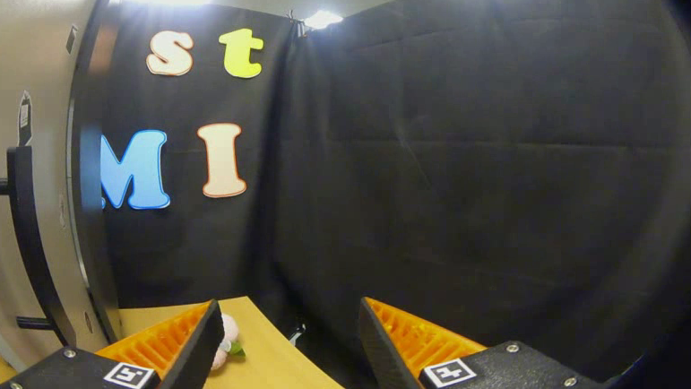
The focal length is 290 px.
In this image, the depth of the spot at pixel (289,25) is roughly 1.167 m.
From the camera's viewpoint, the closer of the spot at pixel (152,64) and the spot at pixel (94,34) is the spot at pixel (94,34).
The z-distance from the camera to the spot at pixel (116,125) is 0.701 m.
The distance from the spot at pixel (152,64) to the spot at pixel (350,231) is 1.004 m.
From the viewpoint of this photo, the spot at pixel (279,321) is 1.076 m away.
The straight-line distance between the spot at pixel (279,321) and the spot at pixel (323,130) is 0.888 m.
